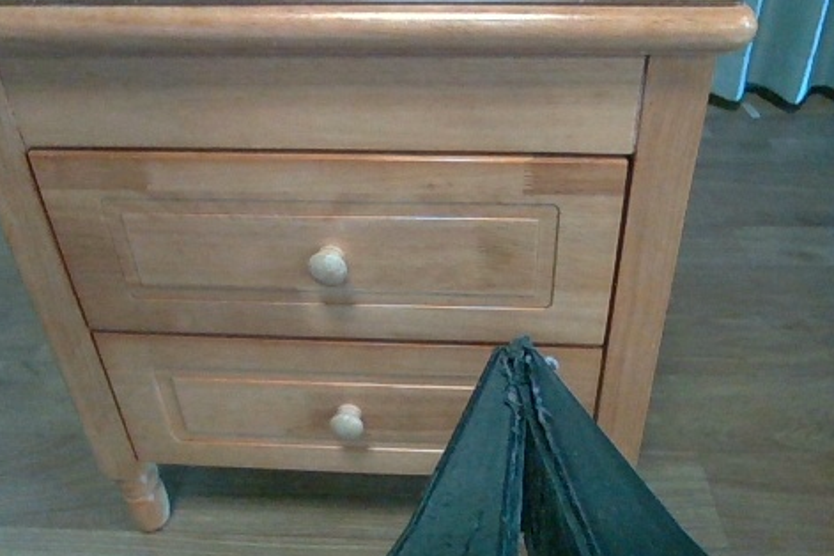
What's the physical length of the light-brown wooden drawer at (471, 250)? ~14.2 inches
